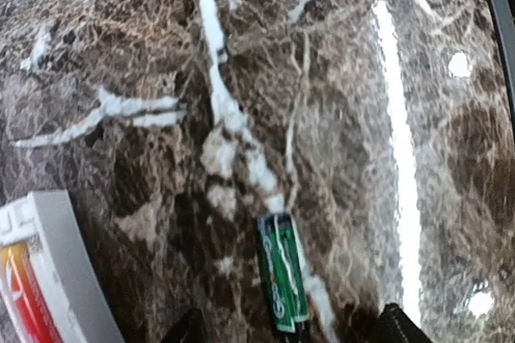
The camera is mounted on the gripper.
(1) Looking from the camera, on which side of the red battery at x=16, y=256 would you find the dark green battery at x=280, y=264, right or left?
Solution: right
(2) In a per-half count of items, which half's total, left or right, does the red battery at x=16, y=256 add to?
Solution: left
